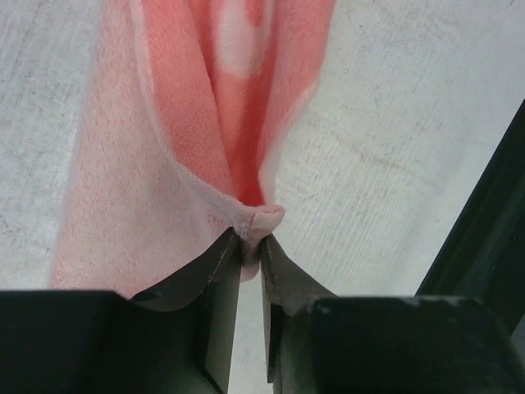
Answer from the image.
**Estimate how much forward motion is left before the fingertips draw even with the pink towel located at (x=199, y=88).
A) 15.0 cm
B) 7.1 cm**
B)

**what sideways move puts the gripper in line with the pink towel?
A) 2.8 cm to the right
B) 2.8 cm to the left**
B)

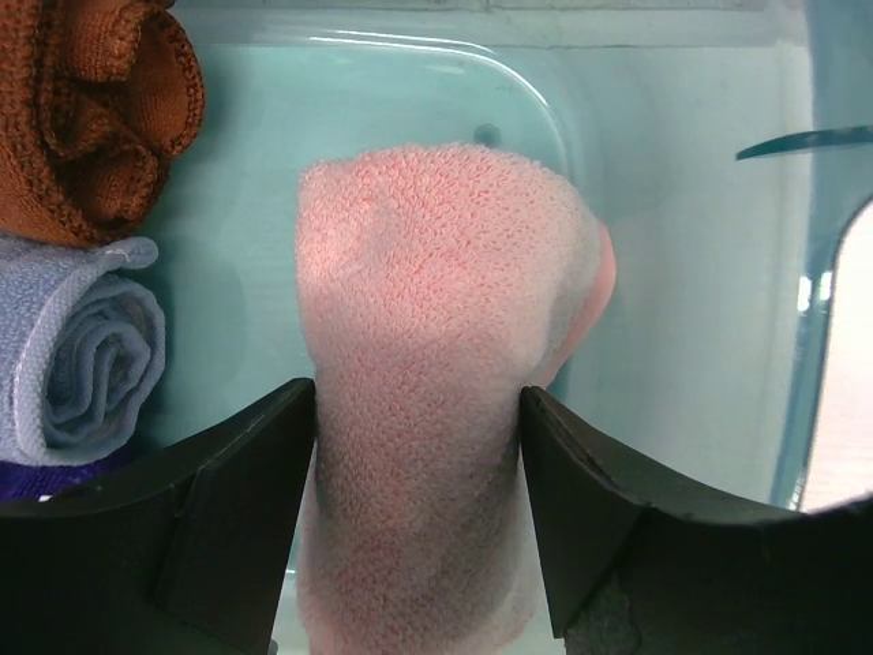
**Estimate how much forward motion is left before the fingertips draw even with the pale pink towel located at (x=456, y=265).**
0.8 cm.

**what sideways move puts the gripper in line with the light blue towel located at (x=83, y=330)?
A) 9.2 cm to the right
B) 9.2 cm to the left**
B)

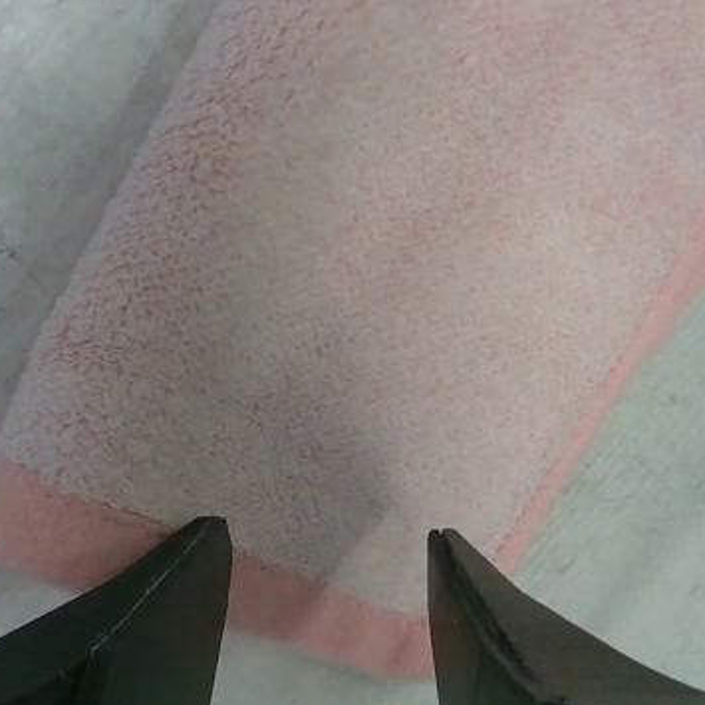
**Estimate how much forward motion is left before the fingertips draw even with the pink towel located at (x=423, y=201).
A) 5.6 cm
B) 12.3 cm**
A)

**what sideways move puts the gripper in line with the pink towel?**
1.9 cm to the right.

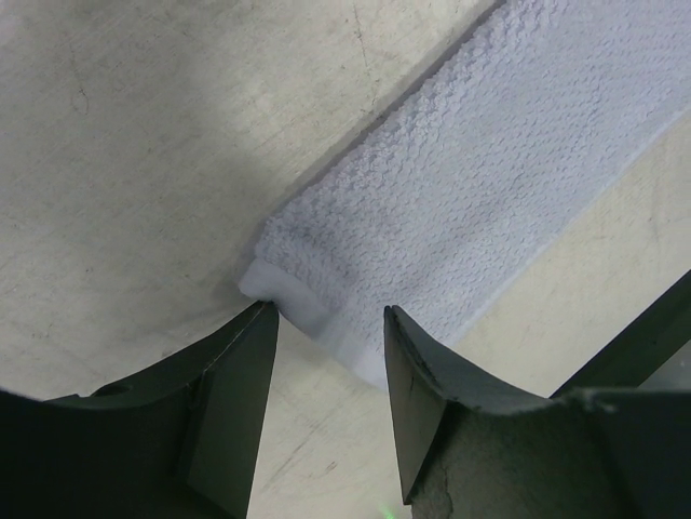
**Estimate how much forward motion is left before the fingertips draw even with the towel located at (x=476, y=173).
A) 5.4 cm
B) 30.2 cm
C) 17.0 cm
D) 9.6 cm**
A)

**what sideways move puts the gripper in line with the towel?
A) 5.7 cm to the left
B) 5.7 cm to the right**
B)

